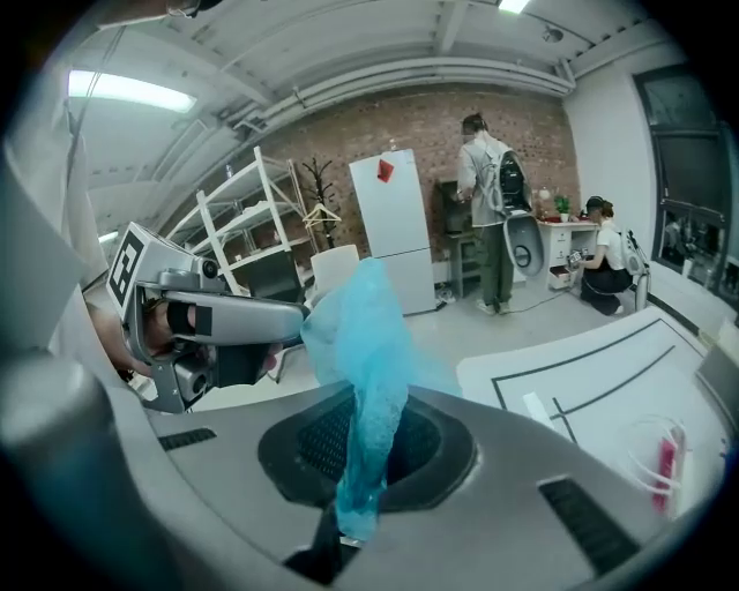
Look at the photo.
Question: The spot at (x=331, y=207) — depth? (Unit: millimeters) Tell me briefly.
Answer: In this image, the depth of the spot at (x=331, y=207) is roughly 1535 mm.

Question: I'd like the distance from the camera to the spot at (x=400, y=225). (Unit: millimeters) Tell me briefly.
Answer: The spot at (x=400, y=225) sits 1390 mm from the camera.

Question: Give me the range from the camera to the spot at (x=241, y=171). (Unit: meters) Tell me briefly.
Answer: The z-distance from the camera to the spot at (x=241, y=171) is 1.226 m.

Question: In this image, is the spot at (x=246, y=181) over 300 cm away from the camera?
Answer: no

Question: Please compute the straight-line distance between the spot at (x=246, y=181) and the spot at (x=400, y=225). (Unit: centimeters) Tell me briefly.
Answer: Taking depth into account, the spot at (x=246, y=181) and the spot at (x=400, y=225) are 171.0 cm apart.

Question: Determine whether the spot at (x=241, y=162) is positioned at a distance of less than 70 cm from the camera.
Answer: no

